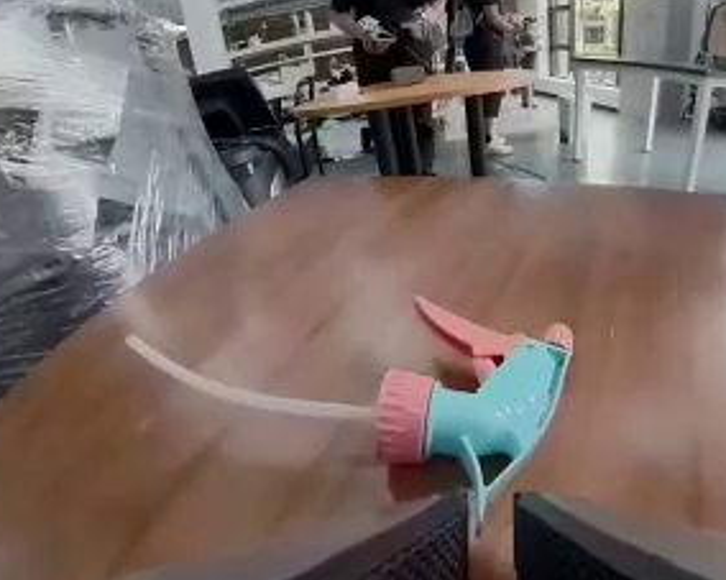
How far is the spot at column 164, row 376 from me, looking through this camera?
21.8 cm
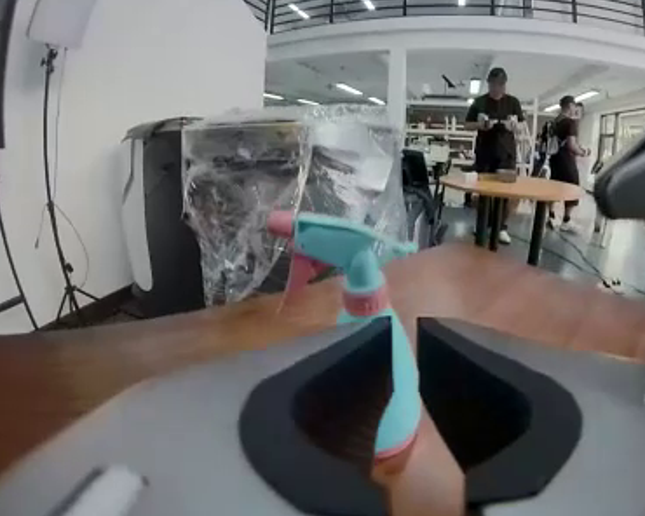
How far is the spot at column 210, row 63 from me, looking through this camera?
155.9 cm
